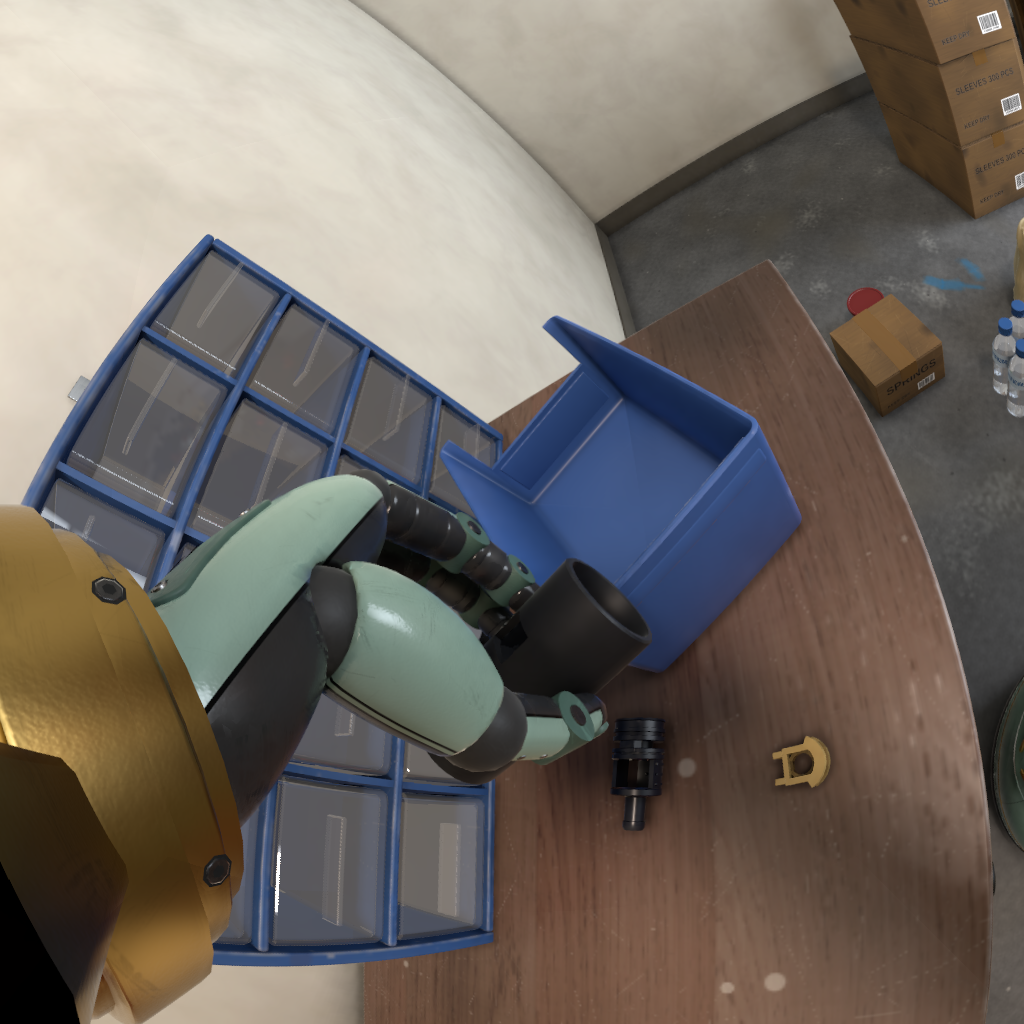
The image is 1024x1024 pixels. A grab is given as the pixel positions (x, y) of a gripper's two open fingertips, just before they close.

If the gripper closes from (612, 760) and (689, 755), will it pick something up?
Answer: Yes

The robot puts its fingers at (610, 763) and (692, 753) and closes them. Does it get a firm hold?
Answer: Yes

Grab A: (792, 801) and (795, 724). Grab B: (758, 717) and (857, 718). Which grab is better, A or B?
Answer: A

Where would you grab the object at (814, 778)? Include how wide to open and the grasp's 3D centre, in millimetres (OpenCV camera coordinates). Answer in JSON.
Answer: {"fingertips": [[801, 811], [804, 713]], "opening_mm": 45, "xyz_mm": [129, 111, 181]}

